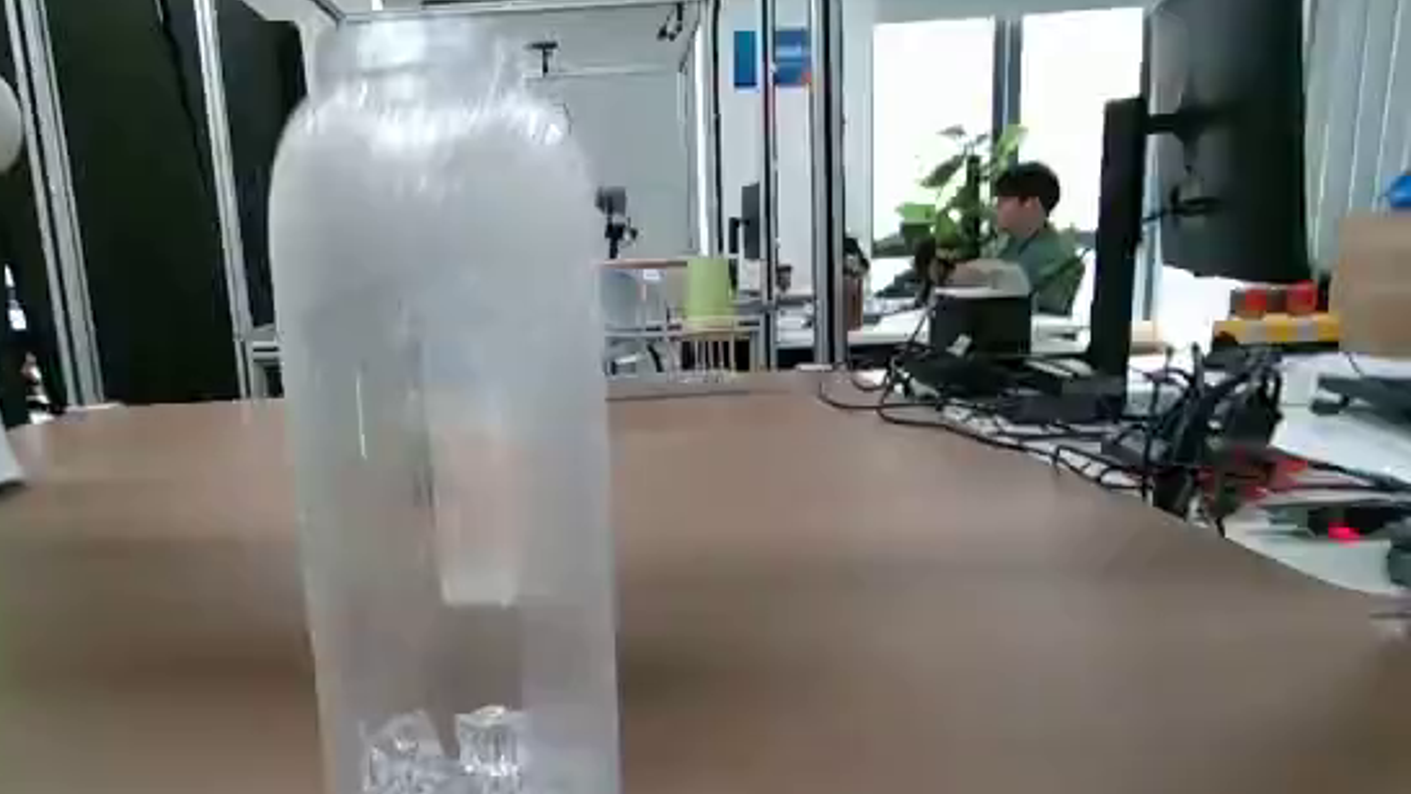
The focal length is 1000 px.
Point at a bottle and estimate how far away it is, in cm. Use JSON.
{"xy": [432, 221], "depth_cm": 23.6}
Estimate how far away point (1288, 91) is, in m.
0.782
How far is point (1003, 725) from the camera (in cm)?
38.4
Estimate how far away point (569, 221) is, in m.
0.254
